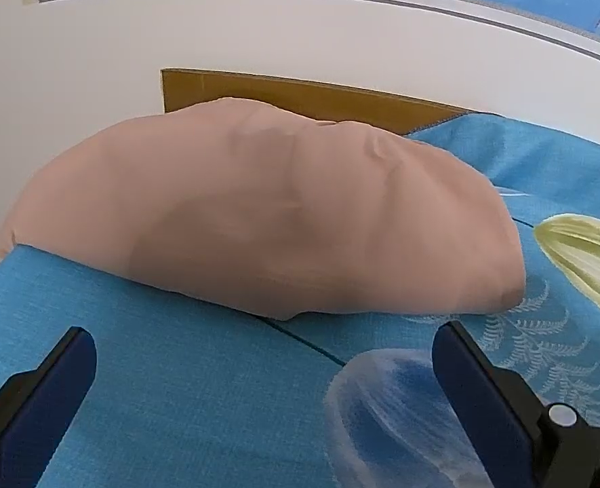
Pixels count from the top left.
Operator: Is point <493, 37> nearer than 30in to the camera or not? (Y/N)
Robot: Y
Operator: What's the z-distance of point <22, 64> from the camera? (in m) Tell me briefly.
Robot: The camera sees point <22, 64> at a depth of 0.469m.
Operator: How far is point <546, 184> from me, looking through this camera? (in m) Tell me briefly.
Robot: Point <546, 184> is at a depth of 0.363m.
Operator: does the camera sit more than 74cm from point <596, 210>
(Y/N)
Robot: N
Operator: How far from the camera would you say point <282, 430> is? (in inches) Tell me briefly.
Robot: The estimated depth of point <282, 430> from the camera is 7.4in.
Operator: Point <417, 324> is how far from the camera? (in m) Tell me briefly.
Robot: Point <417, 324> appears at a camera distance of 0.236m.
